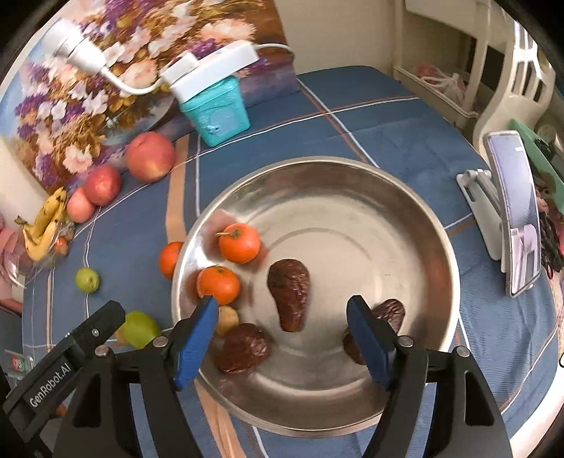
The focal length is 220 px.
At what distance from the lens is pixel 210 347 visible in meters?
0.155

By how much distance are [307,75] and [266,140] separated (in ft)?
0.728

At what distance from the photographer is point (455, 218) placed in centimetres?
16.8

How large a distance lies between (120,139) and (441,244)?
46.5 cm

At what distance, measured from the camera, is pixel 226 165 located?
24.7 cm

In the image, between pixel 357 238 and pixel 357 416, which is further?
pixel 357 238

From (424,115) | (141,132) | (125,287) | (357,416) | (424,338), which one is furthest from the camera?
(141,132)

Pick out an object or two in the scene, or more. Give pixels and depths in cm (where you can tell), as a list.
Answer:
- stand (515, 211)
- small tan fruit (227, 319): 15.9 cm
- steel bowl (405, 218): 16.3 cm

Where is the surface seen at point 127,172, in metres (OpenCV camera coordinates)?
(-0.292, -0.132, 0.318)

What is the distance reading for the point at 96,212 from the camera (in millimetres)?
293

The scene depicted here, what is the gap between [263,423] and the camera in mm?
109

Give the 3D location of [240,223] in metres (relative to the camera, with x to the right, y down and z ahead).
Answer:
(-0.035, -0.016, 0.184)

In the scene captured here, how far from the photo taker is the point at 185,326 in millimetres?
80

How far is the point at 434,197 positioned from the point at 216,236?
0.736ft

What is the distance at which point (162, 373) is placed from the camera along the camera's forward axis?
0.053m

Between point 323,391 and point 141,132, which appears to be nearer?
point 323,391

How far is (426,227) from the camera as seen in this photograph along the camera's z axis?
0.147 metres

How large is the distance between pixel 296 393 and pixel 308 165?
0.641ft
